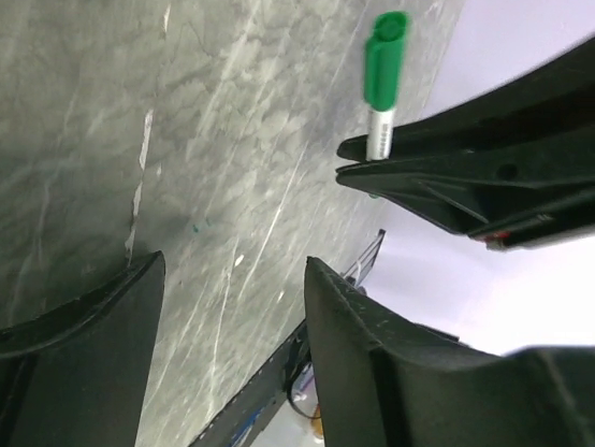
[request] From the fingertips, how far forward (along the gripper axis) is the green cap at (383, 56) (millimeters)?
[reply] It's 46 mm.
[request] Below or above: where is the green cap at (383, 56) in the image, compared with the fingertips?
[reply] In the image, the green cap at (383, 56) is above the fingertips.
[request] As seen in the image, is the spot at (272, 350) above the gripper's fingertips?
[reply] No.
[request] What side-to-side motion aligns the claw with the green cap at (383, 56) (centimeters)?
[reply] I'd say 4.9 cm to the right.
